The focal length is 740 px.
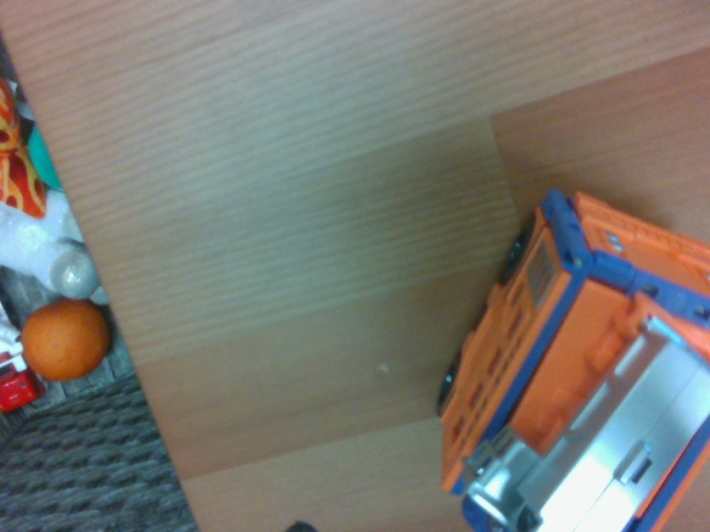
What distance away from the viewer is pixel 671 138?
184 mm

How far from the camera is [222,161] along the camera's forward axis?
7.68 inches

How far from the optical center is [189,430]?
218 mm

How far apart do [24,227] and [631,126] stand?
1.901 ft

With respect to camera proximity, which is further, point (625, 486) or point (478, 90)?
point (478, 90)

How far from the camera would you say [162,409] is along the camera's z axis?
0.713 feet

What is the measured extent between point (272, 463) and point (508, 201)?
0.336 feet

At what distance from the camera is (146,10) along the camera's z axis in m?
0.187

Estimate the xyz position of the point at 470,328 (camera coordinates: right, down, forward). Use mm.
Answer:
(31, 17, 202)

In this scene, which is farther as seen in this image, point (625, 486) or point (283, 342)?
point (283, 342)

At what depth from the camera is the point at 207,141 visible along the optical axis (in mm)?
194

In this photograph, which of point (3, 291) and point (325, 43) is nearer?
point (325, 43)

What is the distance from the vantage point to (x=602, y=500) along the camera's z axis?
0.438 feet

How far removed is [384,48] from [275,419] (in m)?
0.108

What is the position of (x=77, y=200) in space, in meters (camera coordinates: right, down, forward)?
(-0.076, -0.018, 0.202)

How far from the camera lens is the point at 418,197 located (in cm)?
19.3

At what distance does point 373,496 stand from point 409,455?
17 mm
